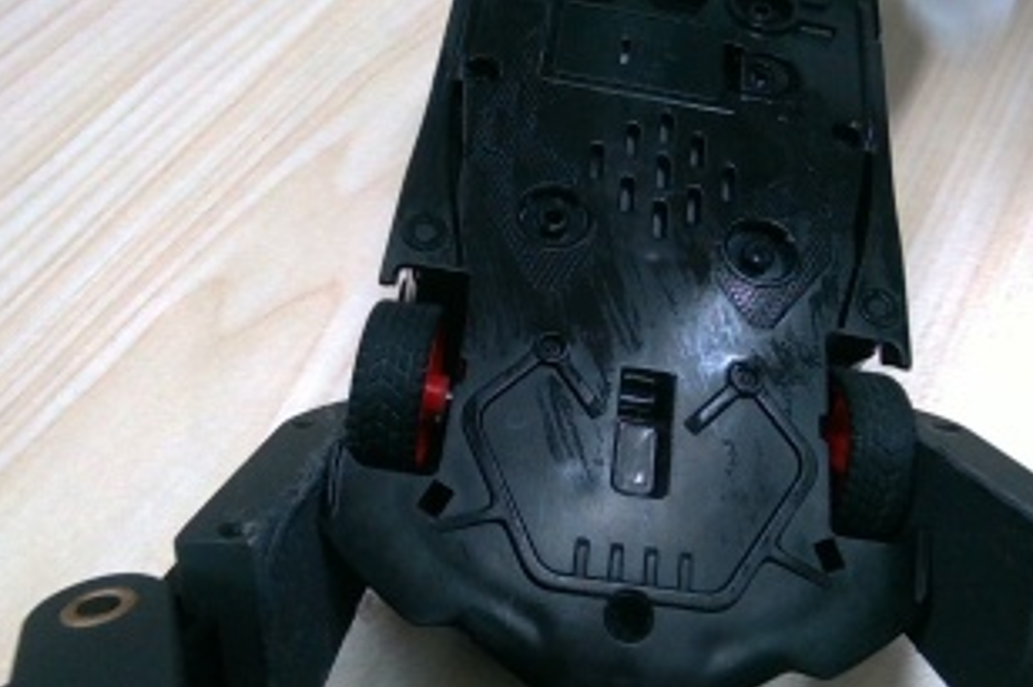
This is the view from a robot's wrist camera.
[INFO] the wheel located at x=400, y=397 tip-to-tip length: 18 mm
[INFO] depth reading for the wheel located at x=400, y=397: 74 mm
